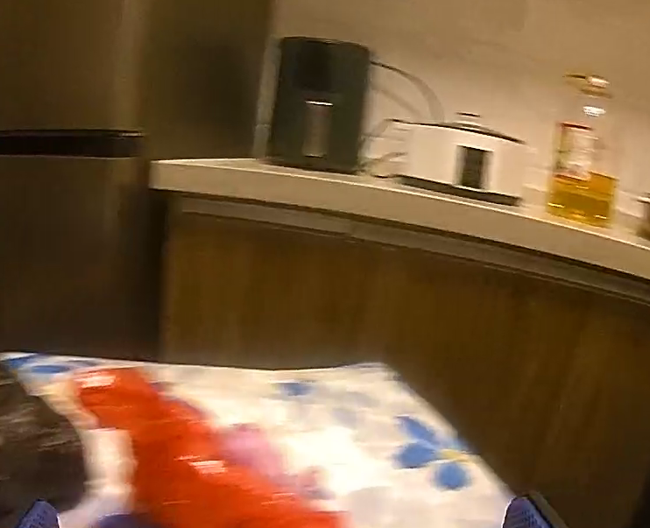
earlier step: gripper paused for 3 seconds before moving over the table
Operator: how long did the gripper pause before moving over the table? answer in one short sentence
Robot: it paused for 3 seconds.
Operator: Could you check which is nearer to the camera, the red plastic bag at x=215, y=474 or the spot at pixel x=242, y=189? Use a full sentence.
Robot: In this photo, of the red plastic bag at x=215, y=474 and the spot at pixel x=242, y=189, the one closer to the camera is the red plastic bag at x=215, y=474.
Operator: How far off is the spot at pixel x=624, y=308 from whoever took this picture? Report lengths in millimetres. Use a full sentence.
Robot: The z-distance from the camera to the spot at pixel x=624, y=308 is 806 millimetres.
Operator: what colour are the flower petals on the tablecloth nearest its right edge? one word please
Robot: blue
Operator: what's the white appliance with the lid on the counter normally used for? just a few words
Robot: cooking food
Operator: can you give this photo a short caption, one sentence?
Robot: a slightly blurry view of a kitchen with appliances on the counter and plastic bags on a floral-covered table.
Operator: Would you say the spot at pixel x=335, y=225 or the spot at pixel x=471, y=524 is farther from the camera? Use a full sentence.
Robot: Measured from the camera, the farther of the spot at pixel x=335, y=225 and the spot at pixel x=471, y=524 is the spot at pixel x=335, y=225.
Operator: distance from camera to the spot at pixel x=31, y=223? Report lengths in millimetres. Use a full sentence.
Robot: The photo places the spot at pixel x=31, y=223 at a depth of 821 millimetres.
